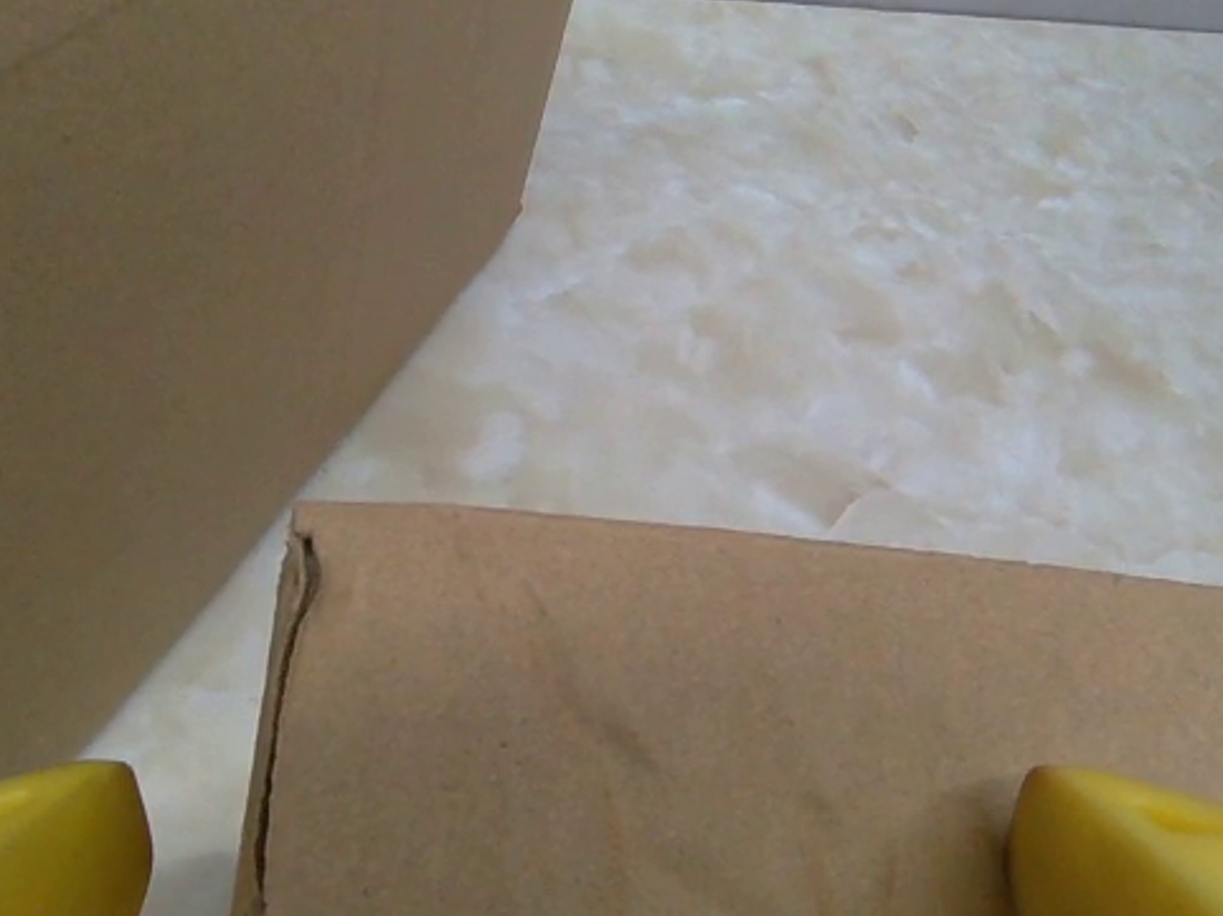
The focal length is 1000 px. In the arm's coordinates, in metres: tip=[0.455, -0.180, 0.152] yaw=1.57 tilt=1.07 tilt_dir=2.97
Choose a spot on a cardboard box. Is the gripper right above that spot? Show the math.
Cardboard box: at (610, 787)
Where the gripper would land: (575, 819)
Offset right in the image ≈ 0.002 m
Offset up in the image ≈ 0.002 m
Image right, in the arm's axes = (cos(yaw), sin(yaw)) = (cos(1.57), sin(1.57)) = (0.001, 1.000)
Image up, in the arm's axes = (-sin(yaw), cos(yaw)) = (-1.000, 0.001)
Move = offset right × image right + offset up × image up = 0.002 × (0.001, 1.000) + 0.002 × (-1.000, 0.001) = (-0.002, 0.002) m
Goal = tip + move = (0.455, -0.180) + (-0.002, 0.002) = (0.453, -0.178) m
Length of the move = √((-0.002)² + 0.002²) = 0.003 m
Lined up (within 0.02 m)? 0.003 < 0.02, so yes
